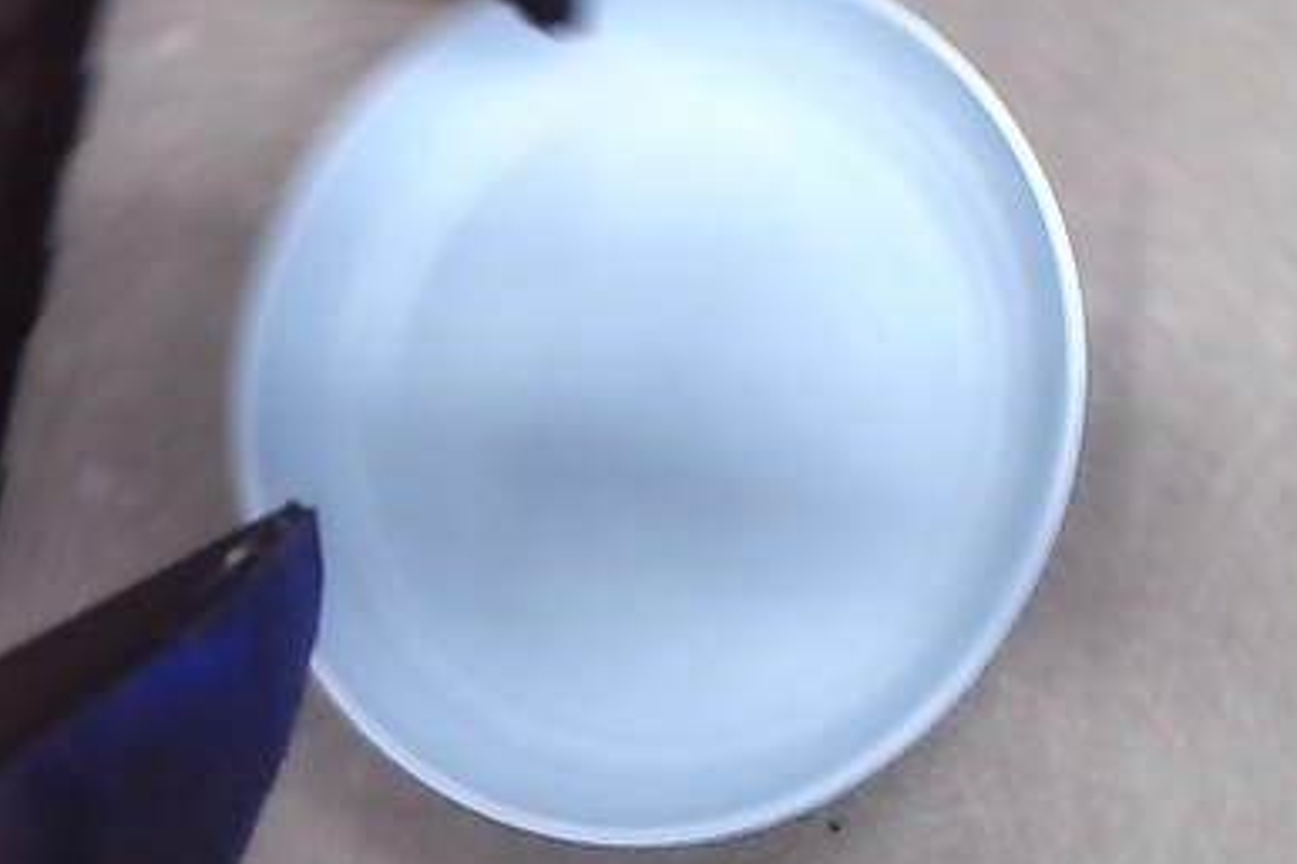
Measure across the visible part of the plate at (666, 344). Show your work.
Physical size ≈ 20.2 cm
Edge pixels: (486, 0), (846, 785)
Size in the image = sqrt((846 - 486)^2 + (785 - 0)^2) = 864 px
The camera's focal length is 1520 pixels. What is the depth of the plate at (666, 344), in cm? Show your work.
Depth = focal length * physical size / size in the image = 1520 * 20.2 / 864 = 35.5 cm
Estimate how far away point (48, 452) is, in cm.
42.1
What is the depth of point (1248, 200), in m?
0.335
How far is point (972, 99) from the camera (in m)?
0.335
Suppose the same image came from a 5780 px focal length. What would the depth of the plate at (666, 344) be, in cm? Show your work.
Depth = focal length * physical size / size in the image = 5780 * 20.2 / 864 = 135.1 cm
